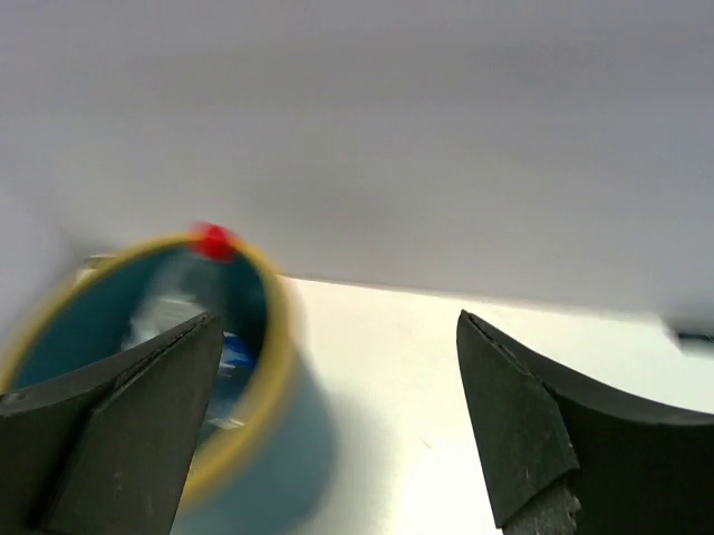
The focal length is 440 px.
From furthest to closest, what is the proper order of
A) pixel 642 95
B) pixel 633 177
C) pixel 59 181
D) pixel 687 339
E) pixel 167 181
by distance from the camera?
pixel 59 181 → pixel 167 181 → pixel 687 339 → pixel 633 177 → pixel 642 95

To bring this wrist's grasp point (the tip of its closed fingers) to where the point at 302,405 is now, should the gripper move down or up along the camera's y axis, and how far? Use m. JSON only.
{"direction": "down", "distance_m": 0.089}

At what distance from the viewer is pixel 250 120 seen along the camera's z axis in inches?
19.83

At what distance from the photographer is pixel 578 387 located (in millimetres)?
84

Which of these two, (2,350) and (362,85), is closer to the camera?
(362,85)

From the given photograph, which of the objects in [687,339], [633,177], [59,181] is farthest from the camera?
[59,181]

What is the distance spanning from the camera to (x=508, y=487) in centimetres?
10.1

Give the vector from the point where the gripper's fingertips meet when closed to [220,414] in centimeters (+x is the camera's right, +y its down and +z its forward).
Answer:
(-11.6, 10.9, 24.0)

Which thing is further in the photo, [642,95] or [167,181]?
[167,181]

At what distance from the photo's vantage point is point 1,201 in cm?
72.8

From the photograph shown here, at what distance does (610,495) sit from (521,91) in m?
0.40

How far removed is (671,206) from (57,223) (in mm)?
965

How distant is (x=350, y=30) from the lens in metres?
0.39

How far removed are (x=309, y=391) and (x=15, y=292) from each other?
69.7 centimetres

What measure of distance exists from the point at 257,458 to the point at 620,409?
281 mm

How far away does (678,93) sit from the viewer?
0.35 m

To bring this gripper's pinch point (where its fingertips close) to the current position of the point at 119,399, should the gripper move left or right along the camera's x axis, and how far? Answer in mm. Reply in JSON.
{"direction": "left", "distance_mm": 41}

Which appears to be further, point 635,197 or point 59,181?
point 59,181

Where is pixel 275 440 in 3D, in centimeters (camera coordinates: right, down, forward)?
(-6.0, 12.2, 32.0)

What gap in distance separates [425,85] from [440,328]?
0.33 m

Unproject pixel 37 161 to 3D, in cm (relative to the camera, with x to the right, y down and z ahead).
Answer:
(-51.1, -18.1, 69.0)

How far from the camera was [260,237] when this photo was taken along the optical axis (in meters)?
0.67

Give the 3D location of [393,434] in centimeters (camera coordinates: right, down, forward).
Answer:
(4.4, 19.6, 53.4)

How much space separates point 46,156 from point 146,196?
169 millimetres

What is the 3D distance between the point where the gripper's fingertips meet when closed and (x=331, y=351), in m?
0.49

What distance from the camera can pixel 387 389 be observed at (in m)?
0.57

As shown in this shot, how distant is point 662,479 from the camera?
54 millimetres
